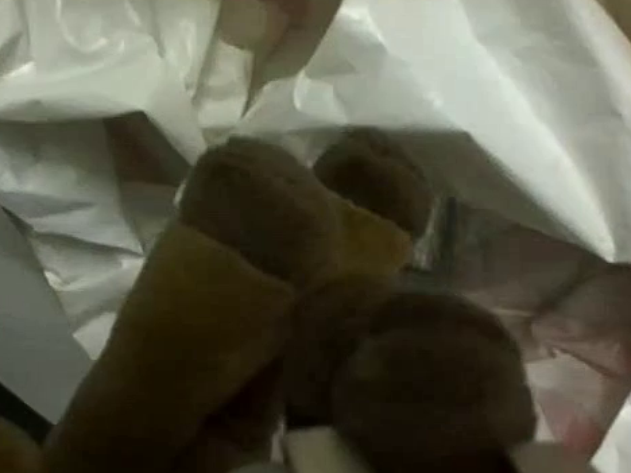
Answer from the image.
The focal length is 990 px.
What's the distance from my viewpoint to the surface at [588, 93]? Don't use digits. twenty-eight centimetres
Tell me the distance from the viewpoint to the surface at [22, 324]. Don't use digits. fifty-seven centimetres
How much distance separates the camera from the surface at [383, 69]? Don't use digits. twenty-eight centimetres
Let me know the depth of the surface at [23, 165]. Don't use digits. thirty-three centimetres
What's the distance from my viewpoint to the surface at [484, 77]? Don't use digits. twenty-eight centimetres
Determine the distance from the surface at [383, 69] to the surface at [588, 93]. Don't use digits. five centimetres
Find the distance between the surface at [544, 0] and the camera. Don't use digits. twenty-seven centimetres
